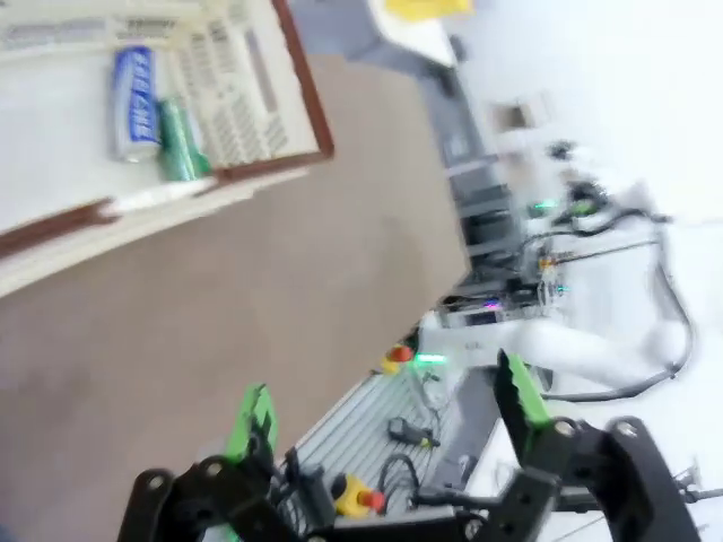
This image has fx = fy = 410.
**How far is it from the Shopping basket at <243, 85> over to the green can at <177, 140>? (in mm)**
97

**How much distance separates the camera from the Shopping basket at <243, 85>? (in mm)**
401

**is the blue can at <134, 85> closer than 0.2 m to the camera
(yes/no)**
No.

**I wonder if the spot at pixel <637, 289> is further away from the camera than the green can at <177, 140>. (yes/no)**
Yes.

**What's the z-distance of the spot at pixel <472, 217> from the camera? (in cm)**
302.4

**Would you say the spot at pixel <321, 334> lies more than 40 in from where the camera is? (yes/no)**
No.

